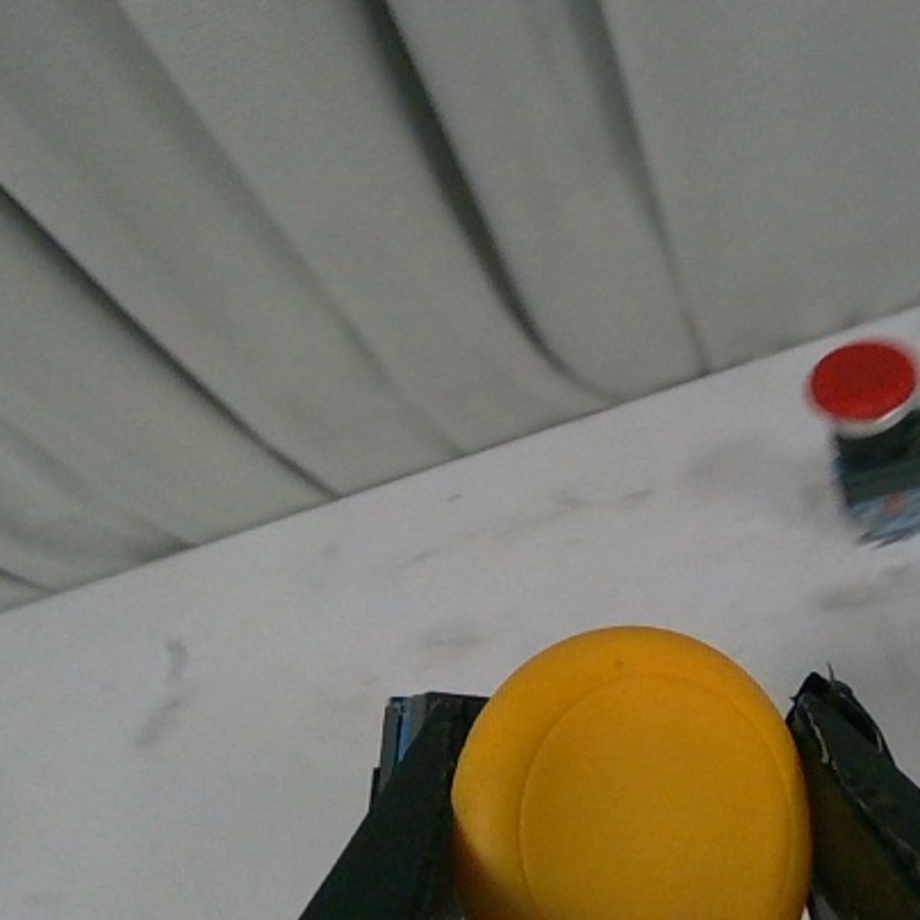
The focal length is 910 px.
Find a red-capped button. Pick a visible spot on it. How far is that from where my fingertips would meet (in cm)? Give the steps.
Where the fingertips would meet: at (588, 717), depth ≈ 10.0 cm
Red-capped button: at (861, 383), depth ≈ 31.6 cm
Ahead = object depth − fingertip depth = 31.6 − 10.0 = 21.6 cm
Right of the fingertips ≈ 11.3 cm
Down from the fingertips ≈ -6.8 cm
Distance = √(ahead² + right² + down²) = √(21.6² + 11.3² + (-6.8)²) = 25.3 cm
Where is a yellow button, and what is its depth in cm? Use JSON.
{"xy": [634, 855], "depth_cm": 8.2}
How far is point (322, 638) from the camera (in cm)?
46.6
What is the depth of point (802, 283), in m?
0.411
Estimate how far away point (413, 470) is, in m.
0.515
